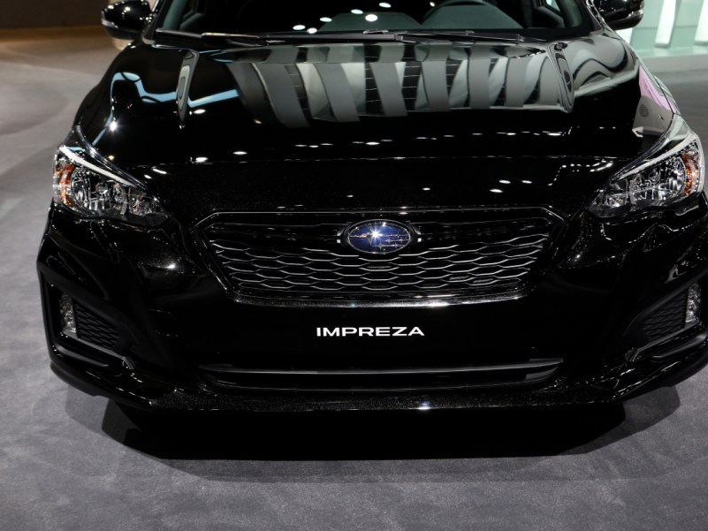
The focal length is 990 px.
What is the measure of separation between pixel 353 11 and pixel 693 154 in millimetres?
1177

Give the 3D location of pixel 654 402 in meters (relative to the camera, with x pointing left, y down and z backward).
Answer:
(-0.79, 0.36, -2.60)

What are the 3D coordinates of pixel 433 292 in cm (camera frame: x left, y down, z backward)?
(-16, 5, -195)

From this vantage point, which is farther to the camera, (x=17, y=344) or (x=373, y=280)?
(x=17, y=344)

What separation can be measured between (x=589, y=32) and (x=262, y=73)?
99 centimetres

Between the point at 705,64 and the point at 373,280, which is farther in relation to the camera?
the point at 705,64

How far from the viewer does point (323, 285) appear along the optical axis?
1.95 m

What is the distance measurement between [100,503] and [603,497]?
1110 mm

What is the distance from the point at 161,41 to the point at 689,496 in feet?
6.07

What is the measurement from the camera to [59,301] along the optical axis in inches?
85.3

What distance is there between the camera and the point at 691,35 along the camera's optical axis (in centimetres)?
952

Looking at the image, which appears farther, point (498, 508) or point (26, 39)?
point (26, 39)

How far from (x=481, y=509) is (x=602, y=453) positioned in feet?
1.29

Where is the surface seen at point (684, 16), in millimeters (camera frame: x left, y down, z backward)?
(-3215, -2424, -9584)

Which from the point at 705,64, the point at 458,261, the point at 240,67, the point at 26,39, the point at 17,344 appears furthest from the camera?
the point at 26,39

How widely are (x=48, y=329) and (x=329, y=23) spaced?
4.00 feet

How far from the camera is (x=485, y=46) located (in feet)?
8.54

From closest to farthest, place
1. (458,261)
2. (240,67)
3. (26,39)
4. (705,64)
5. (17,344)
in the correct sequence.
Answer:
(458,261)
(240,67)
(17,344)
(705,64)
(26,39)

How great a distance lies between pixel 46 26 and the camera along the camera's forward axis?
1270 centimetres

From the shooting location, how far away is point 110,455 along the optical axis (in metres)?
2.39

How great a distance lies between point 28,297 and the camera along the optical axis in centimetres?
347

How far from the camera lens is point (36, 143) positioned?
592 cm

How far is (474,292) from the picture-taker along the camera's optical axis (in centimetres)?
195
